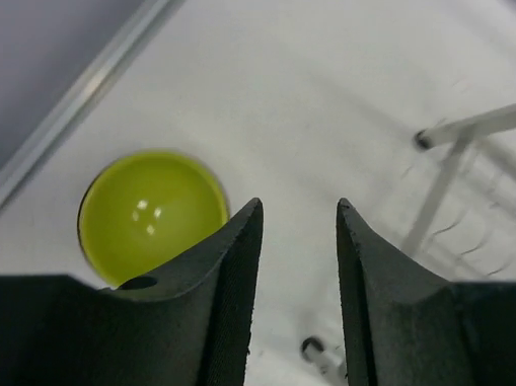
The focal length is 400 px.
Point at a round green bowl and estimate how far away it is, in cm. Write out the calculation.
Location: (154, 204)
Opposite edges: (81, 241), (213, 175)
Size in the image = sqrt((213 - 81)^2 + (241 - 175)^2) = 148 px
Actual size ≈ 11.4 cm
Depth = focal length * actual size / size in the image = 400 * 11.4 / 148 = 30.8 cm
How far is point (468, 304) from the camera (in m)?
0.037
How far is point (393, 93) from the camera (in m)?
0.425
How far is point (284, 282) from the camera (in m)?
0.381
